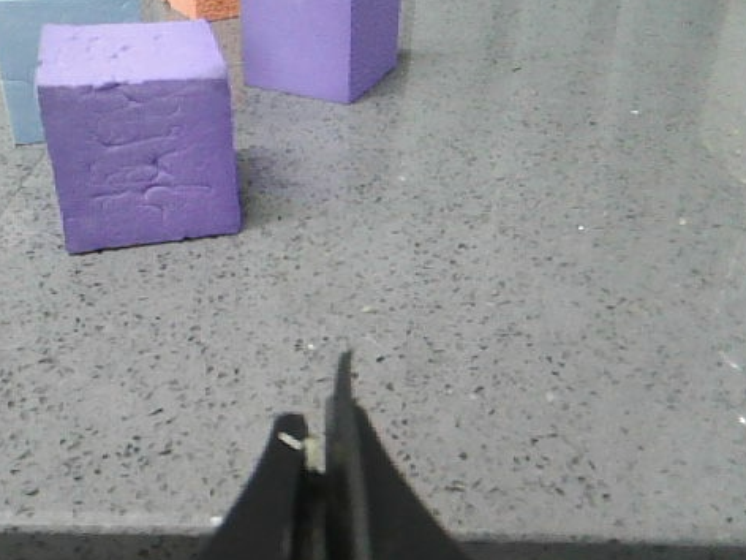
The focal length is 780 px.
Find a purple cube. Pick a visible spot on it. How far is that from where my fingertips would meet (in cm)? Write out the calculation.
Where the fingertips would meet: pixel (327, 470), depth ≈ 11.7 cm
Purple cube: pixel (135, 105), depth ≈ 24.1 cm
Ahead = object depth - fingertip depth = 24.1 - 11.7 = 12.4 cm
Right of the fingertips ≈ -5.6 cm
Down from the fingertips ≈ -7.9 cm
Distance = sqrt(ahead^2 + right^2 + down^2) = sqrt(12.4^2 + (-5.6)^2 + (-7.9)^2) = 15.7 cm
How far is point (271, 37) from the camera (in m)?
0.37
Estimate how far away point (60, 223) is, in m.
0.28
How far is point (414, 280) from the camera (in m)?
0.25
